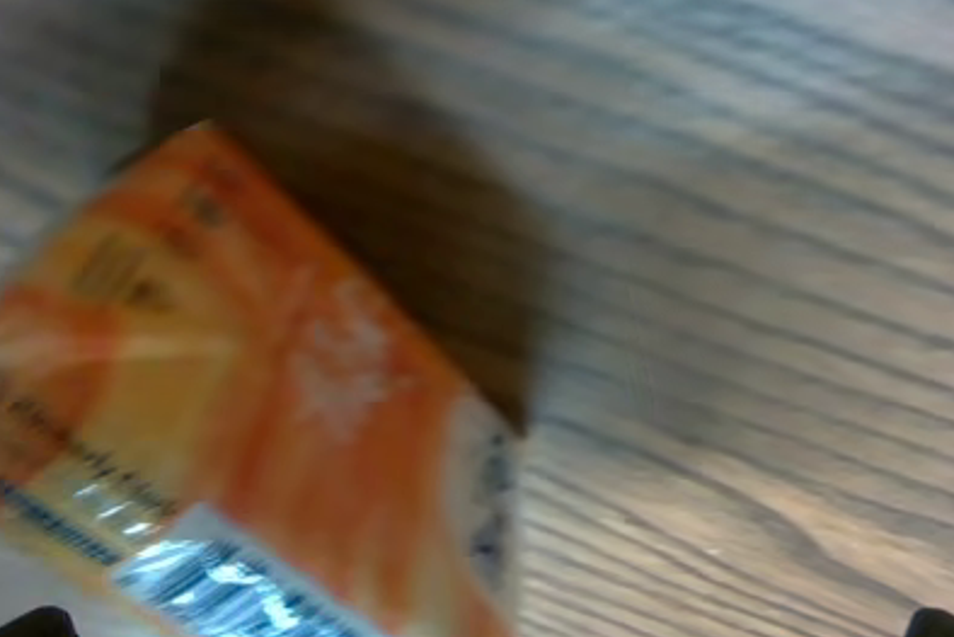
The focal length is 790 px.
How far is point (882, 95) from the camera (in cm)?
10.4
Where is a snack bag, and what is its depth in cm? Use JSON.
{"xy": [187, 408], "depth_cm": 7.9}
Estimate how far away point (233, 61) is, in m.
0.103
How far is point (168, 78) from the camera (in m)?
0.104
